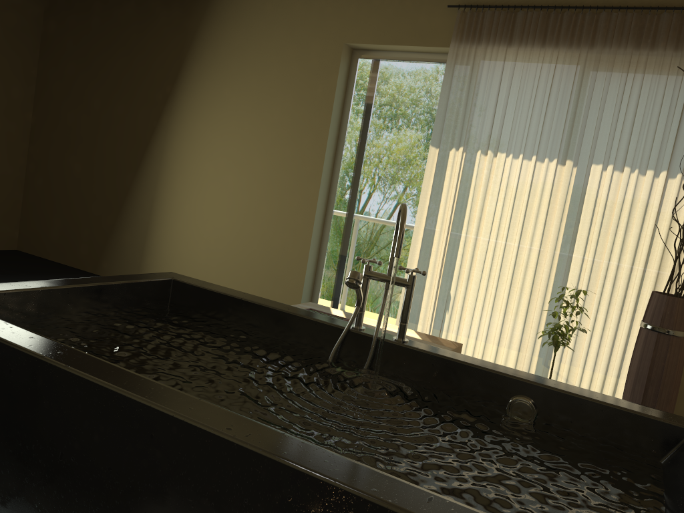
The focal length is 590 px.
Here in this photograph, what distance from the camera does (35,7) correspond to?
6.02 m

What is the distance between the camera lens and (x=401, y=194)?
14.8 feet

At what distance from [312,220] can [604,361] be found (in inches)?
90.3

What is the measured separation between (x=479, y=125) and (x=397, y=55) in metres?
0.94

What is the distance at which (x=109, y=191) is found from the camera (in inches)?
224

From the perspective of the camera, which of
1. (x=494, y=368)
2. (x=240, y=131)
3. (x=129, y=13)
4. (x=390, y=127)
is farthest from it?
(x=129, y=13)

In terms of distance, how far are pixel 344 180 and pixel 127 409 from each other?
3.67 m

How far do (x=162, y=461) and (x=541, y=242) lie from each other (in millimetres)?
3180

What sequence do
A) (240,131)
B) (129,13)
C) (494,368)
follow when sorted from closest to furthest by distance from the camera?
(494,368)
(240,131)
(129,13)

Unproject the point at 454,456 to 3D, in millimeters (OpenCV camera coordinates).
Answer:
(269, 500, 1417)

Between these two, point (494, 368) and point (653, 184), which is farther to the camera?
point (653, 184)

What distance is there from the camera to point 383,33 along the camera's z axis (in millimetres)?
4369

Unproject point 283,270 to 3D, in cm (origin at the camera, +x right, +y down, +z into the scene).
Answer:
(-47, 18, 479)

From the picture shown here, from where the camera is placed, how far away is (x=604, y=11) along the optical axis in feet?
12.0

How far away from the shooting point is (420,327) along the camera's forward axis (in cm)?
422

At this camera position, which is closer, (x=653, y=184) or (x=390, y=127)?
(x=653, y=184)

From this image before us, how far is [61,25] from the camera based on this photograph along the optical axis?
598 centimetres

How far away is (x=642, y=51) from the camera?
355 cm

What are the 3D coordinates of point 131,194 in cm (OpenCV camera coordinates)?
(-198, -50, 556)

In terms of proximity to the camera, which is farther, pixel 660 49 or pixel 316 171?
pixel 316 171

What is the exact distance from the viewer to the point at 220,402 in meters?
1.51

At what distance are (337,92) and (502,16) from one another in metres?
1.32

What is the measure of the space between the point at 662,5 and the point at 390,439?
3359 millimetres
